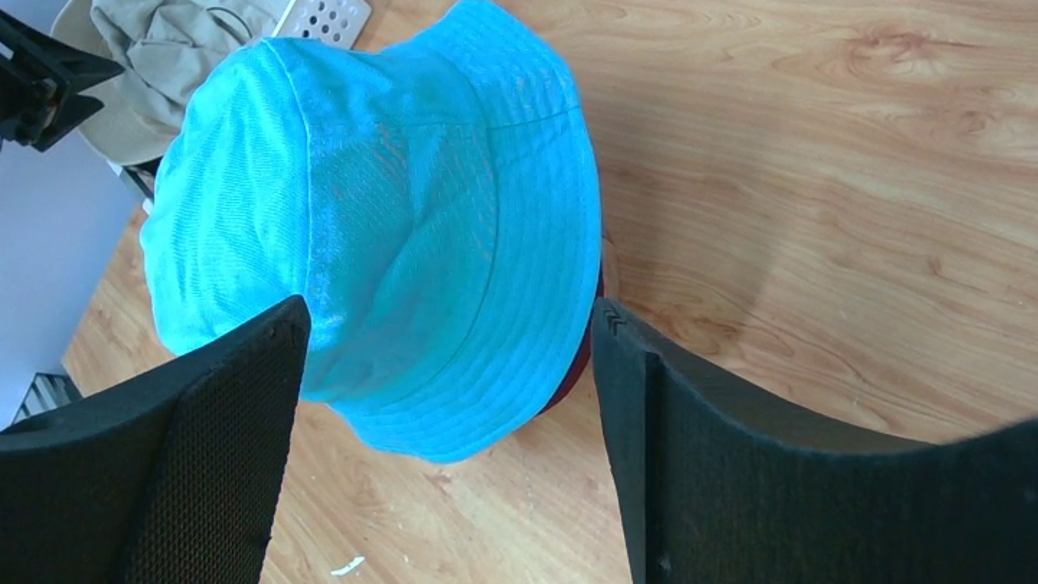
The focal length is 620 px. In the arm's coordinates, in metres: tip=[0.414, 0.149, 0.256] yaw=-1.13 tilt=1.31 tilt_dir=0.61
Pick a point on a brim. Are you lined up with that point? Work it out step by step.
Brim: pixel (437, 421)
Where the gripper would land if it went straight down: (706, 414)
Offset right in the picture ≈ -0.100 m
Offset up in the picture ≈ -0.007 m
Picture right, in the arm's axes = (cos(yaw), sin(yaw)) = (cos(-1.13), sin(-1.13)) = (0.427, -0.904)
Picture up, in the arm's axes = (-sin(yaw), cos(yaw)) = (0.904, 0.427)
Move = offset right · picture right + offset up · picture up = -0.100 · (0.427, -0.904) + (-0.007) · (0.904, 0.427) = (-0.049, 0.087) m
New position = tip + move = (0.414, 0.149) + (-0.049, 0.087) = (0.365, 0.236) m
Length of the move = √((-0.049)² + 0.087²) = 0.100 m
Lined up (within 0.02 m)? 0.100 ≥ 0.02, so no
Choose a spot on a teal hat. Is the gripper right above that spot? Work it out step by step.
Teal hat: pixel (376, 186)
Where the gripper would land if it went straight down: (706, 414)
Offset right in the picture ≈ -0.058 m
Offset up in the picture ≈ 0.065 m
Picture right, in the arm's axes = (cos(yaw), sin(yaw)) = (cos(-1.13), sin(-1.13)) = (0.427, -0.904)
Picture up, in the arm's axes = (-sin(yaw), cos(yaw)) = (0.904, 0.427)
Move = offset right · picture right + offset up · picture up = -0.058 · (0.427, -0.904) + 0.065 · (0.904, 0.427) = (0.034, 0.080) m
New position = tip + move = (0.414, 0.149) + (0.034, 0.080) = (0.448, 0.229) m
Length of the move = √(0.034² + 0.080²) = 0.087 m
Lined up (within 0.02 m)? 0.087 ≥ 0.02, so no
